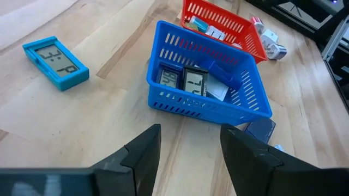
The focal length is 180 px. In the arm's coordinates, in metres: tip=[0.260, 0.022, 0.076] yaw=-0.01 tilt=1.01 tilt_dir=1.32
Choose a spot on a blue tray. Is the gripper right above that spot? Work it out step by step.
Blue tray: pixel (210, 103)
Where the gripper would land: (153, 168)
Error right in the picture: about 0.044 m
Error up in the picture: about 0.058 m
Picture right, in the arm's axes = (cos(yaw), sin(yaw)) = (cos(-0.01), sin(-0.01)) = (1.000, -0.010)
Picture up, in the arm's axes = (-sin(yaw), cos(yaw)) = (0.010, 1.000)
Move = error right * picture right + error up * picture up = 0.044 * (1.000, -0.010) + 0.058 * (0.010, 1.000) = (0.045, 0.058) m
Goal = tip + move = (0.260, 0.022) + (0.045, 0.058) = (0.305, 0.080) m
Distance to move = sqrt(0.045^2 + 0.058^2) = 0.073 m
Lined up (within 0.02 m)? 0.073 >= 0.02, so no
